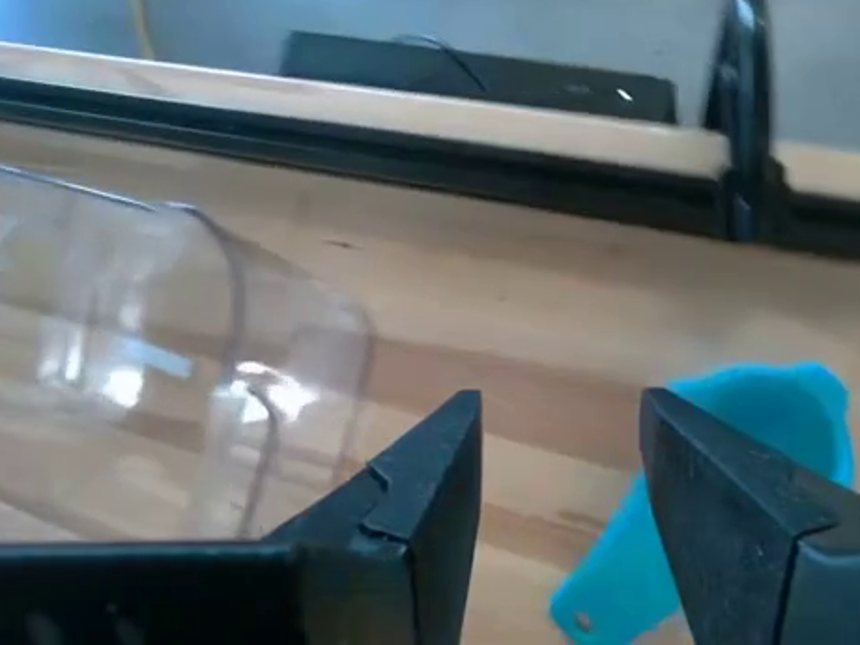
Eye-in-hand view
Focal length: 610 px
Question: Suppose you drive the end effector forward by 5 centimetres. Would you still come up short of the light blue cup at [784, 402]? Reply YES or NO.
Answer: YES

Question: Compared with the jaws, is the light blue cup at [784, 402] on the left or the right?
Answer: Right

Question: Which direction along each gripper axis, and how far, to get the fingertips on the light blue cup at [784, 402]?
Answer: 8.0 centimetres to the right, 4.4 centimetres down, 8.2 centimetres forward

